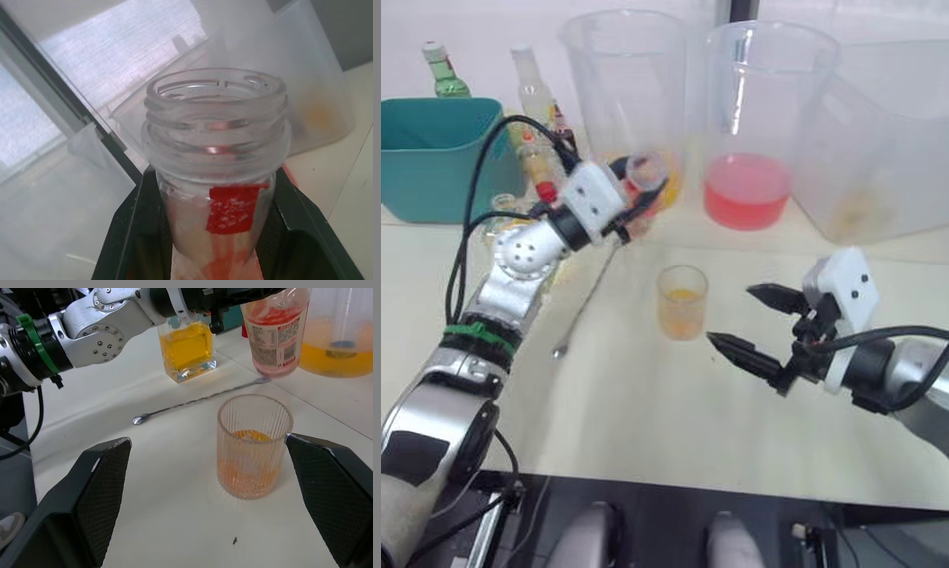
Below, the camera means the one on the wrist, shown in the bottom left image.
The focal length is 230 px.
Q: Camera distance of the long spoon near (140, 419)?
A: 35.2cm
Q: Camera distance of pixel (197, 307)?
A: 22.6cm
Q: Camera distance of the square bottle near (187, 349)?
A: 39.5cm
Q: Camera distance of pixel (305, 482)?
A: 8.9cm
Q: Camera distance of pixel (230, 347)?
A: 51.0cm
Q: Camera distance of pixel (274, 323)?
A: 24.2cm
